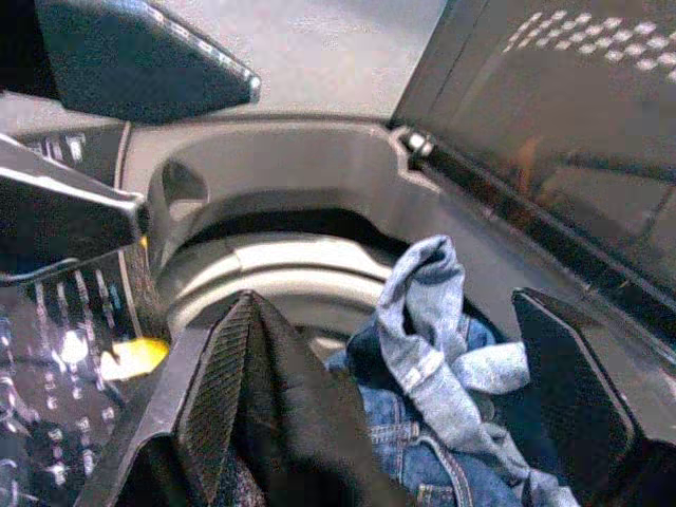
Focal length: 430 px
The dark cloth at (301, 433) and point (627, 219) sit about 0.309 metres from each other.
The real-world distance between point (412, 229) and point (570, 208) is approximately 0.141 metres.
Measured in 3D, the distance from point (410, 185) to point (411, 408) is 0.209 metres.
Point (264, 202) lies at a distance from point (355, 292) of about 0.132 metres.
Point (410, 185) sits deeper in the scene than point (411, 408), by 0.113 metres.
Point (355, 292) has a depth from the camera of 0.450 metres.
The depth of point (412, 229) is 0.425 metres.
